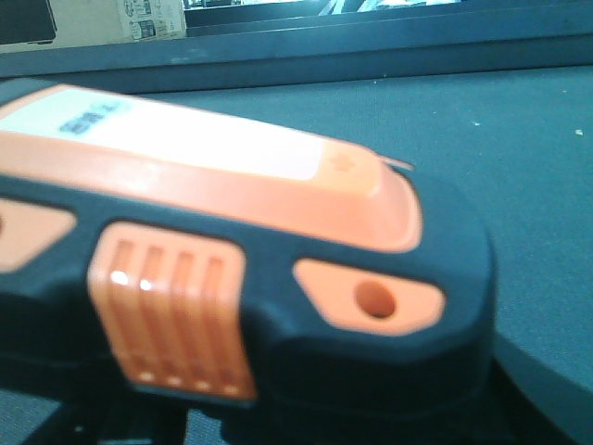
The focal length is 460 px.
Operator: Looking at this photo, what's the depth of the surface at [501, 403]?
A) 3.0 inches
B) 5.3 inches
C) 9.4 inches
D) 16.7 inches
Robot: A
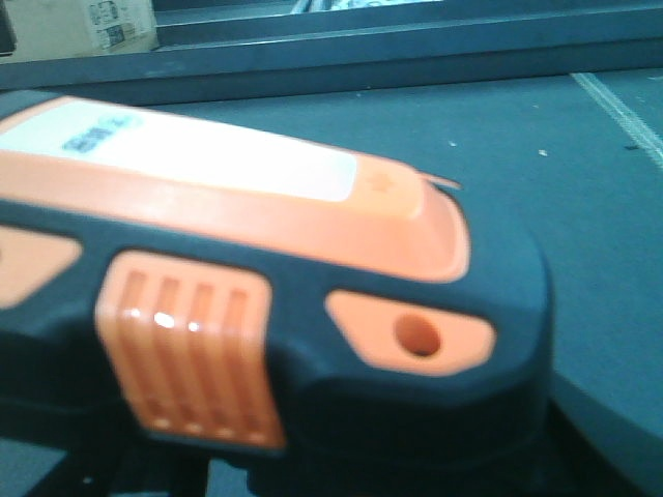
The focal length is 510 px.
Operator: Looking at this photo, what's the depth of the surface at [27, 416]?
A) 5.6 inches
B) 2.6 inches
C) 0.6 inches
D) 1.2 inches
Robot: B
